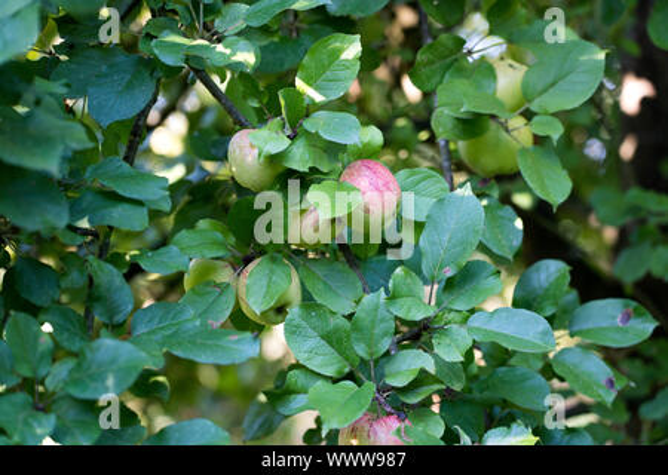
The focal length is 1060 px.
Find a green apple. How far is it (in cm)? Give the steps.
Position in the image: (496, 147)
Endpoints: (468, 165), (529, 128)
Span in pixels = √((529 - 468)² + (165 - 128)²) = 71 px
Physical span ≈ 6.9 cm
Distance = focal length × physical span / span in pixels = 1060 × 6.9 / 71 = 103.0 cm
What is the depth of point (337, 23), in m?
1.101
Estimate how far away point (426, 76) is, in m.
1.044
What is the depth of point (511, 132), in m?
0.991
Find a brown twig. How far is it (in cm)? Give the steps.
Position in the image: (221, 97)
Endpoints: (193, 67), (248, 126)
Span in pixels = √((248 - 193)² + (126 - 67)²) = 81 px
Physical span ≈ 7.1 cm
Distance = focal length × physical span / span in pixels = 1060 × 7.1 / 81 = 92.9 cm
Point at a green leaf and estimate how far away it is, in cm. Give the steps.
Position in the image: (109, 82)
Endpoints: (58, 66), (152, 95)
Span in pixels = √((152 - 58)² + (95 - 66)²) = 98 px
Physical span ≈ 8.6 cm
Distance = focal length × physical span / span in pixels = 1060 × 8.6 / 98 = 93.0 cm
